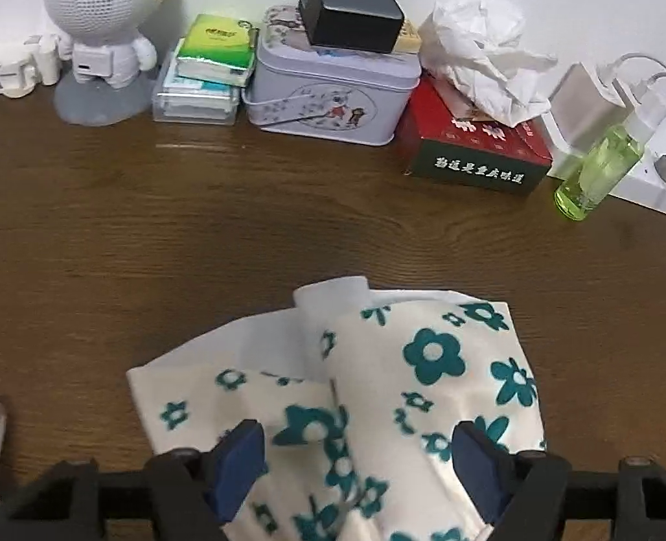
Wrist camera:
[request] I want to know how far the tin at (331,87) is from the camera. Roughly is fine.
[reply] 0.29 metres
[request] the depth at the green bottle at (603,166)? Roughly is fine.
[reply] 0.31 metres
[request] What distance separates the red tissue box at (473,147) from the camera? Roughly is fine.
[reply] 0.31 metres
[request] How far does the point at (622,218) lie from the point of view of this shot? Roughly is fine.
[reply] 0.37 metres
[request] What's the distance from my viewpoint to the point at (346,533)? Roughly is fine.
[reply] 0.18 metres
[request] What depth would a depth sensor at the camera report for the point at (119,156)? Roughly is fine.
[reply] 0.28 metres
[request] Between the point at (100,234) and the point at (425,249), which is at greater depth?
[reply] The point at (425,249)
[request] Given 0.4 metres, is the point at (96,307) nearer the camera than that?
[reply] Yes
